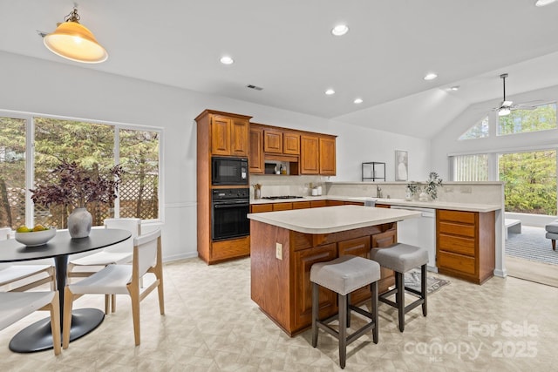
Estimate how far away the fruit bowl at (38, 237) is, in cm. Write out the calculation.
Endpoints: (15, 238), (55, 234)
Physical size ≈ 30.4 cm
Size in pixels = √((55 − 15)² + (238 − 234)²) = 40 px
Focal length ≈ 250 px
Distance = focal length × physical size / size in pixels = 250 × 30.4 / 40 = 190.0 cm
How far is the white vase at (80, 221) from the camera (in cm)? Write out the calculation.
Endpoints: (80, 207), (80, 238)
Physical size ≈ 26.2 cm
Size in pixels = 238 − 207 = 31 px
Distance = focal length × physical size / size in pixels = 250 × 26.2 / 31 = 211.3 cm
